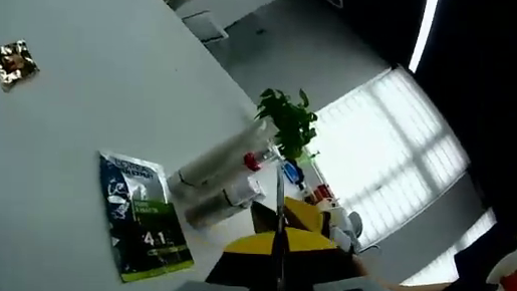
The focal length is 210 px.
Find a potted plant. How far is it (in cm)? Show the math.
Position in the image: (293, 118)
Edge pixels: (269, 88), (306, 143)
Size in the image = √((306 − 269)² + (143 − 88)²) = 66 px
True size ≈ 34.7 cm
Distance = focal length × true size ÷ size in the image = 210 × 34.7 ÷ 66 = 110.4 cm
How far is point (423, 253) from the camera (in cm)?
168.0
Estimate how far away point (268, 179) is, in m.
0.88
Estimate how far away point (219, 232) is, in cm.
34.7
